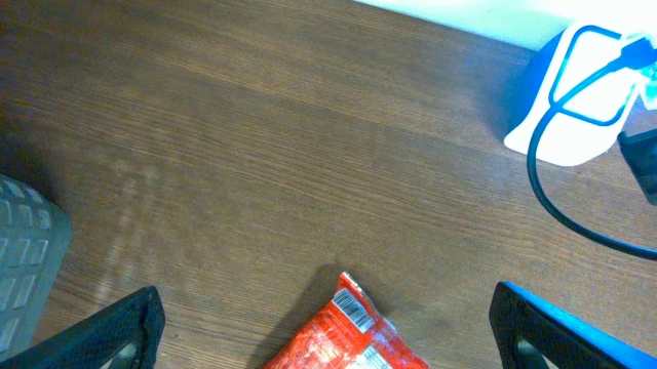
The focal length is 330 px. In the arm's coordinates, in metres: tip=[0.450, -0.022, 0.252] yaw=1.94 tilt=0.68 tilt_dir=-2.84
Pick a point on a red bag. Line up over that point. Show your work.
Red bag: pixel (347, 338)
Where the gripper would land: (315, 272)
Error right in the picture ≈ 0.027 m
Error up in the picture ≈ -0.057 m
Picture right, in the arm's axes = (cos(yaw), sin(yaw)) = (cos(1.94), sin(1.94)) = (-0.361, 0.933)
Picture up, in the arm's axes = (-sin(yaw), cos(yaw)) = (-0.933, -0.361)
Move = error right × picture right + error up × picture up = 0.027 × (-0.361, 0.933) + (-0.057) × (-0.933, -0.361) = (0.043, 0.046) m
New position = tip + move = (0.450, -0.022) + (0.043, 0.046) = (0.493, 0.024) m
Distance to move = √(0.043² + 0.046²) = 0.063 m
Lined up before the move (within 0.02 m)? 0.063 ≥ 0.02, so no
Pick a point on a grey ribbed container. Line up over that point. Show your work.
Grey ribbed container: pixel (35, 223)
Where the gripper would land: (315, 272)
Error right in the picture ≈ -0.244 m
Error up in the picture ≈ 0.041 m
Picture right, in the arm's axes = (cos(yaw), sin(yaw)) = (cos(1.94), sin(1.94)) = (-0.361, 0.933)
Picture up, in the arm's axes = (-sin(yaw), cos(yaw)) = (-0.933, -0.361)
Move = error right × picture right + error up × picture up = -0.244 × (-0.361, 0.933) + 0.041 × (-0.933, -0.361) = (0.050, -0.242) m
New position = tip + move = (0.450, -0.022) + (0.050, -0.242) = (0.500, -0.264) m
Distance to move = √(0.050² + (-0.242)²) = 0.247 m
Lined up before the move (within 0.02 m)? 0.247 ≥ 0.02, so no
